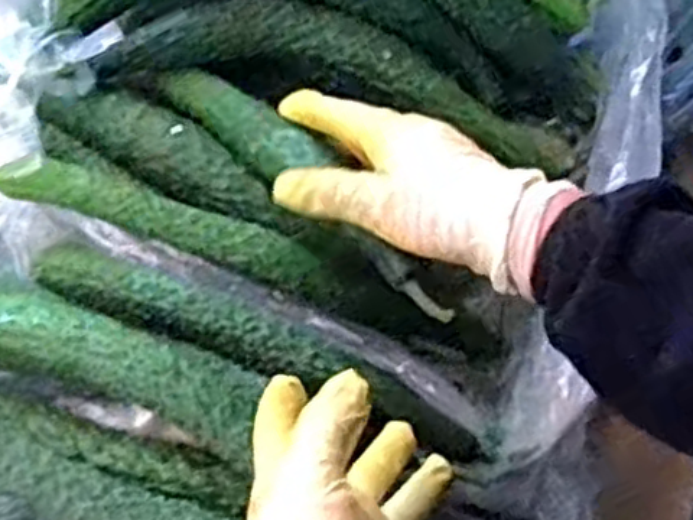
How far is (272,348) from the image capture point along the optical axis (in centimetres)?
50.7

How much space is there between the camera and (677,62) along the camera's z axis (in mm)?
709

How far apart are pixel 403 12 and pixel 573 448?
290mm

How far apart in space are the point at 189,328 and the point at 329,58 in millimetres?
198

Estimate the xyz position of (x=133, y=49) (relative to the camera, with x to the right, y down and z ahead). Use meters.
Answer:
(-0.133, -0.131, 0.580)

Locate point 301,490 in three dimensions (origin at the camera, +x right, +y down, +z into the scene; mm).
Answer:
(-17, 88, 359)

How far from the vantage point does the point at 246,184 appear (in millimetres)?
563

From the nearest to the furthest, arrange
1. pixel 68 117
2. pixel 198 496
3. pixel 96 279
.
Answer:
pixel 198 496, pixel 96 279, pixel 68 117

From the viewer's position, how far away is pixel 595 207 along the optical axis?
42.2 cm

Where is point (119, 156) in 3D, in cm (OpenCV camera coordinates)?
(-14.0, -6.4, 57.5)

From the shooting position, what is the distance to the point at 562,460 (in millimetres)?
577

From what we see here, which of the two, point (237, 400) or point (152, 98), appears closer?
point (237, 400)

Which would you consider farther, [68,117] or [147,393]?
[68,117]

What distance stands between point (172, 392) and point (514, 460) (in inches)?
7.54

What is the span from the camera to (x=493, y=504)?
20.90 inches

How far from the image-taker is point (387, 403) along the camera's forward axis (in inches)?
19.82

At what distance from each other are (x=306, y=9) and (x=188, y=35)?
0.250 ft

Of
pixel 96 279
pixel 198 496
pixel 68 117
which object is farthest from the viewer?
pixel 68 117

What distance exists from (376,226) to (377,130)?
0.173 feet

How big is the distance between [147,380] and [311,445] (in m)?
0.138

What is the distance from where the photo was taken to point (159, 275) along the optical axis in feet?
1.698

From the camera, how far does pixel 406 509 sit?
1.445ft

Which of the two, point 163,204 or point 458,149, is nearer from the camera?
point 458,149
